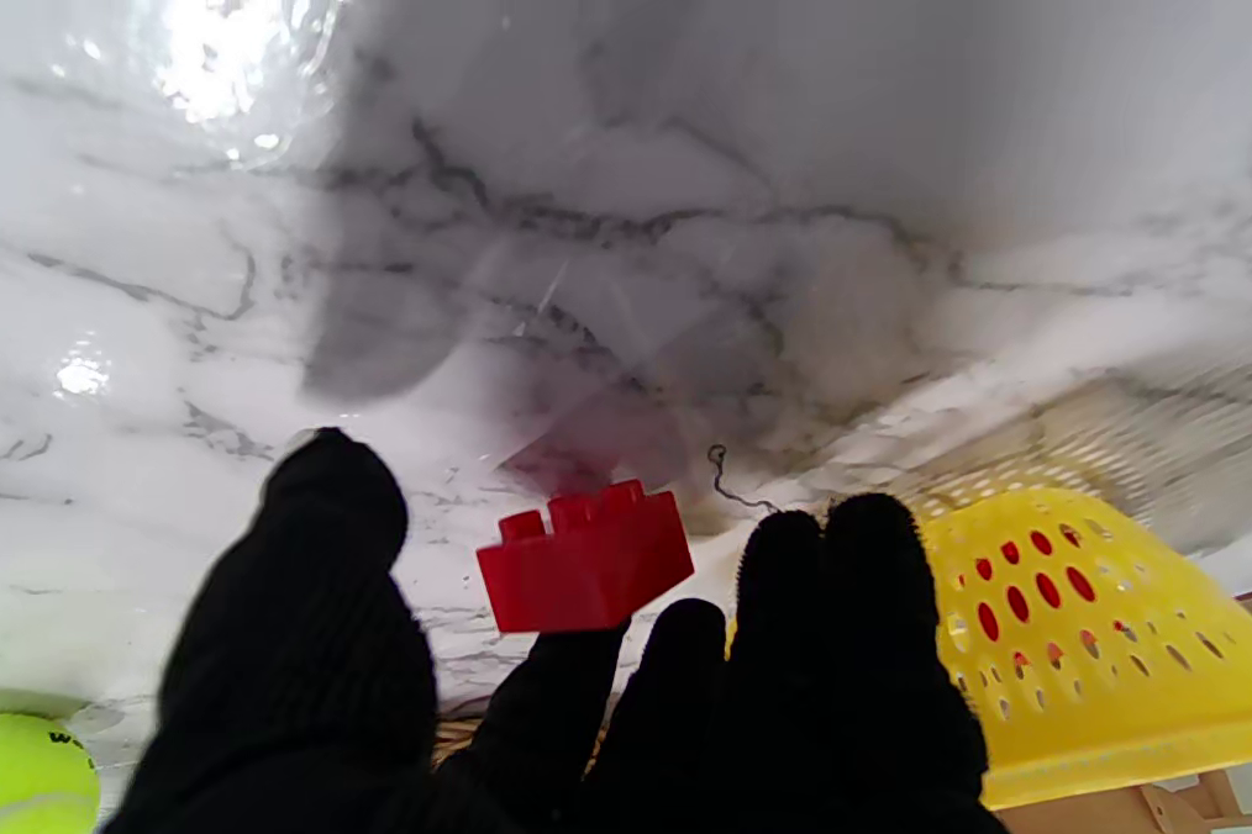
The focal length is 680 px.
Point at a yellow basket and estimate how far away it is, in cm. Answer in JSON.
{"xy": [1132, 686], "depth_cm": 12.9}
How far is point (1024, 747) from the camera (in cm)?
13.1
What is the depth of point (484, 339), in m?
0.11
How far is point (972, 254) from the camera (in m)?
0.11
